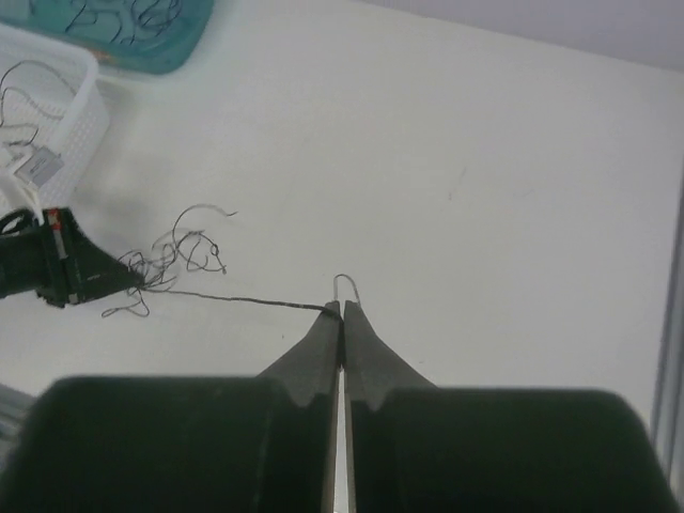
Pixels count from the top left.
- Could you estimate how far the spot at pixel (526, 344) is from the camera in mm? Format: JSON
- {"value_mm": 526}
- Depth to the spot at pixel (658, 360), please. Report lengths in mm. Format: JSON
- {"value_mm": 537}
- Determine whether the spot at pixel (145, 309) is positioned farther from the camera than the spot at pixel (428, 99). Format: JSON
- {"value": false}
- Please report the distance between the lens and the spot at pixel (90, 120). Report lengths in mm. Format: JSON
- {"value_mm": 560}
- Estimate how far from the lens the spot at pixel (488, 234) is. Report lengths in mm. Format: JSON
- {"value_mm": 576}
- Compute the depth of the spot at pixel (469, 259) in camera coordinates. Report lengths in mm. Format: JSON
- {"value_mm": 563}
